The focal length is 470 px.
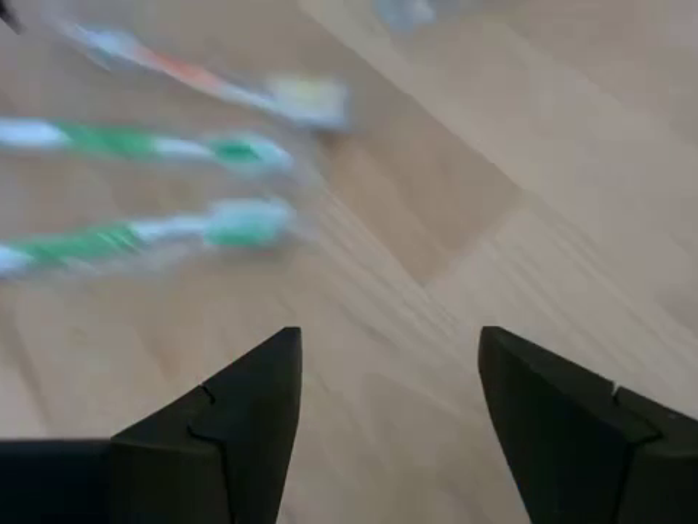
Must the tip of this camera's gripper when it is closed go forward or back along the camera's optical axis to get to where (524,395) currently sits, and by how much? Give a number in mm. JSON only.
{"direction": "back", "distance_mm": 25}

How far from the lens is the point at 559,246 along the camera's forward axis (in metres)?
0.151

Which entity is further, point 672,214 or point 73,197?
point 73,197

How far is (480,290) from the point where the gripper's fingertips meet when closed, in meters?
0.056

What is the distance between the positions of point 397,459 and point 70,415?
12.7cm

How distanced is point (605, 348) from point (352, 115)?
0.124 metres

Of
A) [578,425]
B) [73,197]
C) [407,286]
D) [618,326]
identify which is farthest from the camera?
[73,197]

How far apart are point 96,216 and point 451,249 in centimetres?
15.6

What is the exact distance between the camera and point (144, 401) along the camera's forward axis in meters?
0.172

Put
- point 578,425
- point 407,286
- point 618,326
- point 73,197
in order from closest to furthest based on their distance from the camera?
point 578,425 < point 618,326 < point 407,286 < point 73,197

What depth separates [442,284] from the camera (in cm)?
15.7

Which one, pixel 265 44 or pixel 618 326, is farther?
pixel 265 44

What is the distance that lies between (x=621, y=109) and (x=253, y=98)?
143 mm

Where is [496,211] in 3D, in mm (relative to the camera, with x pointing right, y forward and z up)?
(50, 161, 17)

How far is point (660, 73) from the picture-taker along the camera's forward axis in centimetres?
16.1

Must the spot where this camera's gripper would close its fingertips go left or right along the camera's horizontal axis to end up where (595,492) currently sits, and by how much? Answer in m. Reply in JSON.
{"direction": "right", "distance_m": 0.025}

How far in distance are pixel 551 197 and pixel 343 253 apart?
2.89 inches

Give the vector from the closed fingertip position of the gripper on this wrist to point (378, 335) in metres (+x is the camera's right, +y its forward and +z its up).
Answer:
(0.000, 0.048, -0.005)

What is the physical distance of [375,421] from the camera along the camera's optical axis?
148 millimetres

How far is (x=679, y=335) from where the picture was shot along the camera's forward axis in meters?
0.134

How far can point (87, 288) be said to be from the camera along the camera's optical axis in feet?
0.643

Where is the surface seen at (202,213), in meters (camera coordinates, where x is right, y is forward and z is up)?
(-0.060, 0.192, 0.020)

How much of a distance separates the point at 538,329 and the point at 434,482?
5.6 centimetres

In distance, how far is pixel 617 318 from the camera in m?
0.140

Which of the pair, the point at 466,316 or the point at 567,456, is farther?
the point at 466,316

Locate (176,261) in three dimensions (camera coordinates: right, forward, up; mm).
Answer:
(-69, 188, 0)

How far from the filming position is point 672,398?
130 millimetres
